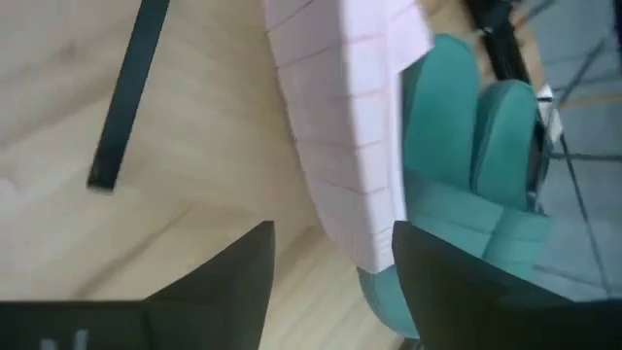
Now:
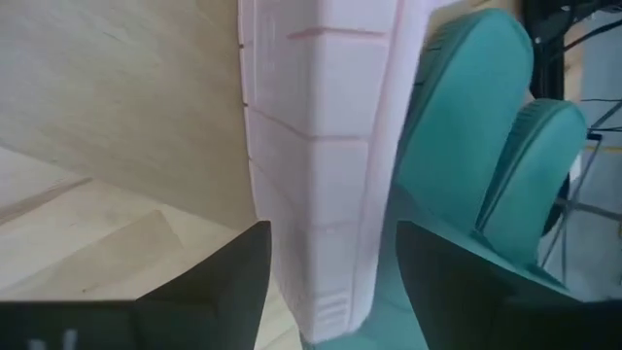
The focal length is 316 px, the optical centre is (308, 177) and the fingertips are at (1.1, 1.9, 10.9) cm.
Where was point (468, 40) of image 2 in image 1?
[427, 59]
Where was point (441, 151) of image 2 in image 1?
[429, 140]
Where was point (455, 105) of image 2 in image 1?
[430, 105]
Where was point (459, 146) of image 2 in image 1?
[440, 134]
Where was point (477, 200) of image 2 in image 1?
[465, 166]
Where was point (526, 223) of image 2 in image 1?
[509, 177]
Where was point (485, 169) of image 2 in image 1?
[464, 145]
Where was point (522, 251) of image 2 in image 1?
[513, 199]
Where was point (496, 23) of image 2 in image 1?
[443, 45]
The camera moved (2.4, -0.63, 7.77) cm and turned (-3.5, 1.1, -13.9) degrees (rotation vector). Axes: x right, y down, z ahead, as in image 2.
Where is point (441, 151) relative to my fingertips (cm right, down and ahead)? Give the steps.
Match in image 1: (429, 140)
Lens distortion: small, but the parallax is too slight for a reliable depth
Depth by eye: about 17.6 cm
Right of the camera = (x - centre x) * depth / focal length = (441 - 308) * 17.6 / 316 = 7.4 cm
Down from the camera = (y - centre y) * depth / focal length = (151 - 177) * 17.6 / 316 = -1.4 cm
Offset = (right, down, depth) - fingertips = (7.4, -1.4, 17.6) - (1.1, 1.9, 10.9) = (6.3, -3.3, 6.7) cm
Between the fingers? no
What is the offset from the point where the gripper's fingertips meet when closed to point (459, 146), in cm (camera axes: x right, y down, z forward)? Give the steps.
Match in image 1: (440, 134)
Lens distortion: small
Corrected for the turn = (440, 134) rotated by (3.5, -1.1, 13.9) degrees = (443, 147)
Shift in x = 443 - 459 = -16 px
Pixels from centre = 443 - 308 = 135 px
Depth = (focal length * move right - pixels from centre * move ahead) / shift = (316 * 2.4 - 135 * 7.77) / (-16) = (758.4 - 1048.95) / (-16) = -290.55 / (-16) = 18.2 cm
Right of the camera = (x - centre x) * depth / focal length = (459 - 308) * 18.2 / 316 = 8.7 cm
Down from the camera = (y - centre y) * depth / focal length = (146 - 177) * 18.2 / 316 = -1.8 cm
Offset = (right, down, depth) - fingertips = (8.7, -1.8, 18.2) - (1.1, 1.9, 10.9) = (7.6, -3.7, 7.3) cm
Between the fingers? no
